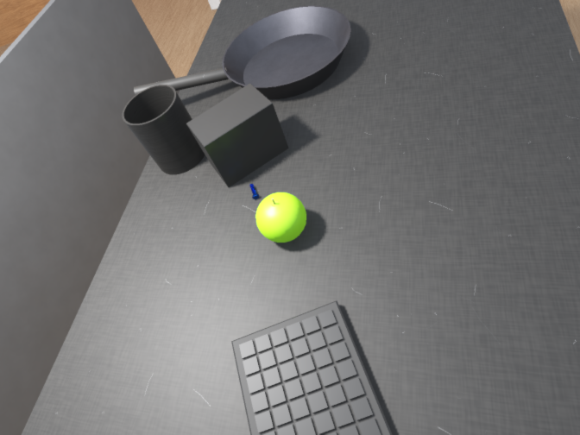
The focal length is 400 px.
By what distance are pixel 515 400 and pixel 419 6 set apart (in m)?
0.681

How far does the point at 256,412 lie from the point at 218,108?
1.333 feet

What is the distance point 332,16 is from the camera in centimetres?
74.3

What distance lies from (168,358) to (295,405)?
173mm

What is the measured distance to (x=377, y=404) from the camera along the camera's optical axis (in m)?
0.379

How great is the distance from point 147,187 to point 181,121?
13.6cm

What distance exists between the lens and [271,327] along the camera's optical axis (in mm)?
448

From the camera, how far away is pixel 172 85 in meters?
0.712

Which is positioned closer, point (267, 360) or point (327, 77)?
point (267, 360)

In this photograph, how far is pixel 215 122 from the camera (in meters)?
0.559

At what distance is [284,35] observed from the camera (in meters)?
0.803

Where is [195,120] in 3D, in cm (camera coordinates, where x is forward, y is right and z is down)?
(57.5, -14.0, -14.3)

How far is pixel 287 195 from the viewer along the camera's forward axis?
49.9 centimetres

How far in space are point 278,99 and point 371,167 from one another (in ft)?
0.784

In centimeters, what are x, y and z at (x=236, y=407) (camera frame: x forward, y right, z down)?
(42.1, -5.8, 20.4)

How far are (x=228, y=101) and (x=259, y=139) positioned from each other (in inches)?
2.87

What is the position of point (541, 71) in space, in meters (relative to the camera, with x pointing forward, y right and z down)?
(0.584, 0.359, -0.210)

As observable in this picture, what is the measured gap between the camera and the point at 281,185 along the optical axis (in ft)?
1.920

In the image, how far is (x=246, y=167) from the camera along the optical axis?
0.601m
